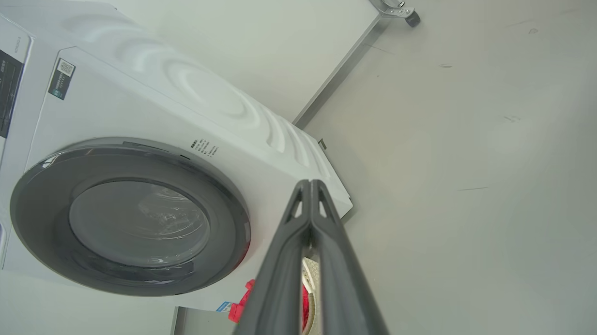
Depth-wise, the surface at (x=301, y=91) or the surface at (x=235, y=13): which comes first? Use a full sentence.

Of the surface at (x=301, y=91) and the surface at (x=235, y=13), the one in front from the camera's view is the surface at (x=235, y=13).

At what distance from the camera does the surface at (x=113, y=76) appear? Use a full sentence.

The estimated depth of the surface at (x=113, y=76) from the camera is 40.2 centimetres.

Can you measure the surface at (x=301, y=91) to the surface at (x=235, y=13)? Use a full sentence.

The distance of the surface at (x=301, y=91) from the surface at (x=235, y=13) is about 41.1 centimetres.

